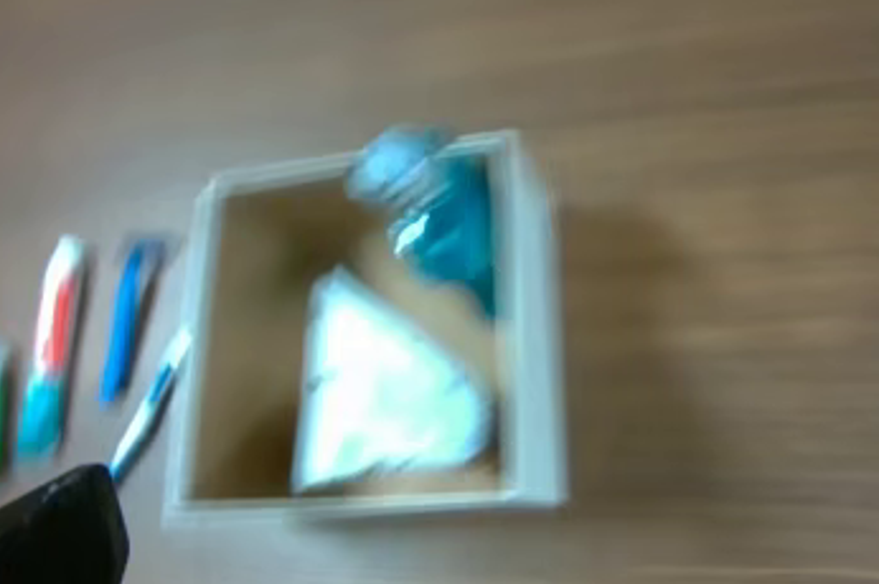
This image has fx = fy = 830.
Q: How far forward of the tool tip is the blue bottle, along the tool axis?
A: 268 mm
Q: gripper has to go left to reach the blue bottle? True or false?
A: true
